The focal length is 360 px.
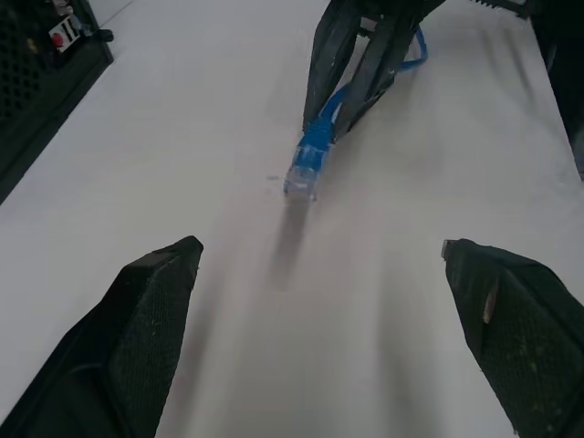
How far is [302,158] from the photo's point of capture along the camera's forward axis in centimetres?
13.1

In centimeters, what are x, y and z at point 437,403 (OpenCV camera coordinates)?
(5.4, 6.7, 13.1)

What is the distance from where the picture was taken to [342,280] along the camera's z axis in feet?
0.536

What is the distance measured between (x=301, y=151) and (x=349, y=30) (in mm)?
59

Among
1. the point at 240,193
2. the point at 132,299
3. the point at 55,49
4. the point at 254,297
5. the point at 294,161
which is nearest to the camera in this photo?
the point at 132,299

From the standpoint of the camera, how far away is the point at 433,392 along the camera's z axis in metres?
0.133

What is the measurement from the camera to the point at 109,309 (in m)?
0.065

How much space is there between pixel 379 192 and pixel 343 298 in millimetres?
65

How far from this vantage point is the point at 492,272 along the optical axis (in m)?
0.077

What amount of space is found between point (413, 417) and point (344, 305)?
0.049 metres

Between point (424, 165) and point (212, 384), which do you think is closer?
point (212, 384)

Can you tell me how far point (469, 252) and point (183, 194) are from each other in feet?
0.511

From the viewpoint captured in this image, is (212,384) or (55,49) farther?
(55,49)

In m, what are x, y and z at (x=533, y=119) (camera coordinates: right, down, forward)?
(0.152, -0.064, 0.224)

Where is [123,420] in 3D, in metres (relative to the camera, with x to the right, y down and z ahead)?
(-0.028, 0.034, 0.061)

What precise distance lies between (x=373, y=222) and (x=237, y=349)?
0.089 m

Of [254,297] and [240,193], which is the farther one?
[240,193]

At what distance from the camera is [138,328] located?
2.55 inches

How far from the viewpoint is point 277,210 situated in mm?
191

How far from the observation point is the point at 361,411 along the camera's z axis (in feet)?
0.430

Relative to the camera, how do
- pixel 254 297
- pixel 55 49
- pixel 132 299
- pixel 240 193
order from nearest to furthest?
pixel 132 299
pixel 254 297
pixel 240 193
pixel 55 49

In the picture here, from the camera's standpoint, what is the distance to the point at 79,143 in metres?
0.243

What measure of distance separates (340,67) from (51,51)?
0.221m
